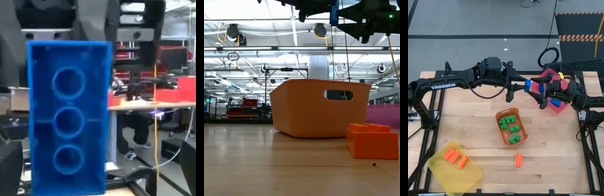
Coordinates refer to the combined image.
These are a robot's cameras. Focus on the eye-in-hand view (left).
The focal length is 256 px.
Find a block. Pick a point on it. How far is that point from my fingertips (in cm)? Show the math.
Where the fingertips would meet: at (101, 150), depth ~ 10.9 cm
Block: at (68, 118), depth ~ 11.0 cm
Forward = object depth - fingertip depth = 11.0 - 10.9 = 0.1 cm
Right of the fingertips ~ -1.4 cm
Down from the fingertips ~ -1.4 cm
Straight-line distance = sqrt(forward**2 + right**2 + down**2) = sqrt(0.1**2 + (-1.4)**2 + (-1.4)**2) = 2.0 cm
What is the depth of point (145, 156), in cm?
313.9
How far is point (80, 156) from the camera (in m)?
0.111
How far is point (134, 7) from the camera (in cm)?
19.3
